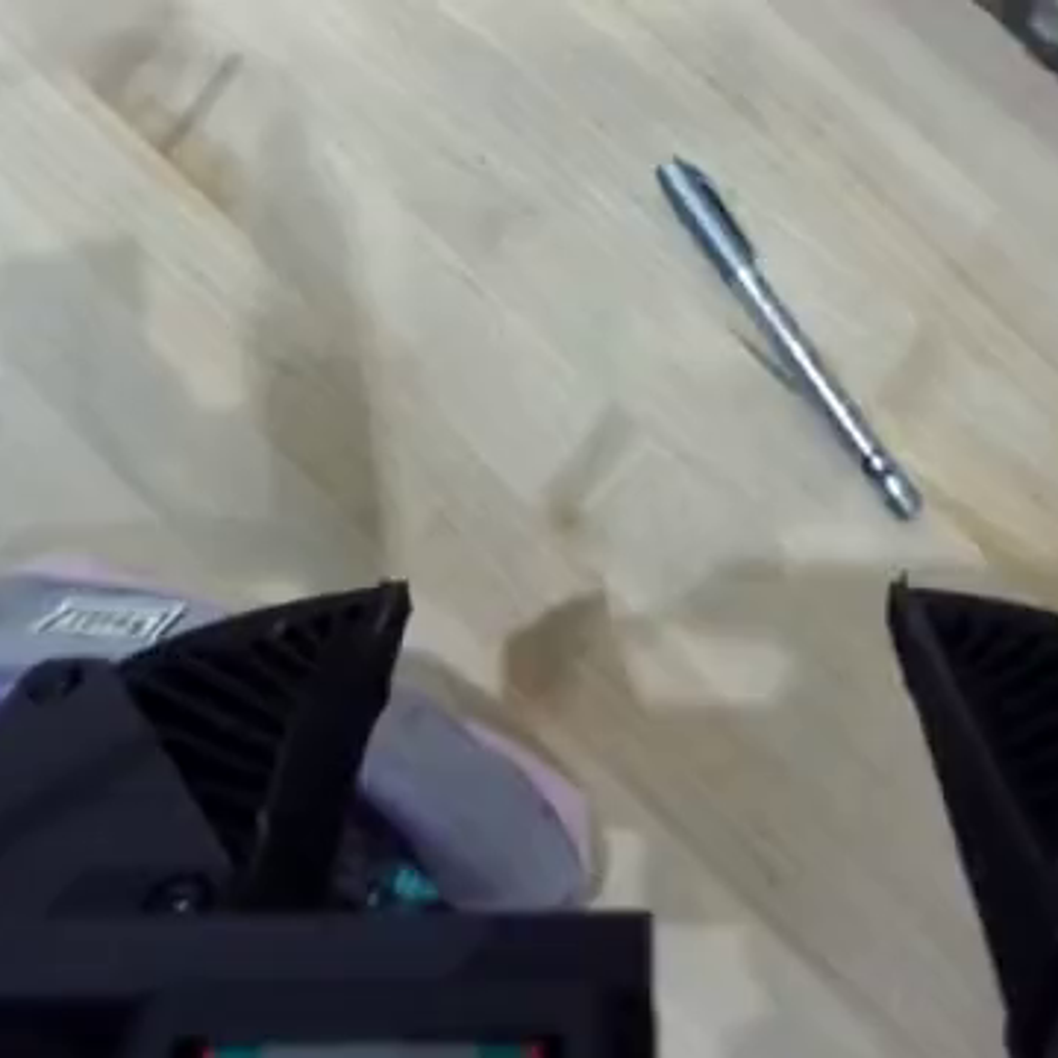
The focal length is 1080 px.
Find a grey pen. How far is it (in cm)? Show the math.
Position in the image: (789, 336)
Endpoints: (666, 161), (903, 519)
Size in the image = sqrt((903 - 666)^2 + (519 - 161)^2) = 429 px
Actual size: about 14.4 cm
Depth = focal length * actual size / size in the image = 1080 * 14.4 / 429 = 36.3 cm
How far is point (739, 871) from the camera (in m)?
0.353
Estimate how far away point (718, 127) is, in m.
0.371
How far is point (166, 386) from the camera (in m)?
0.381
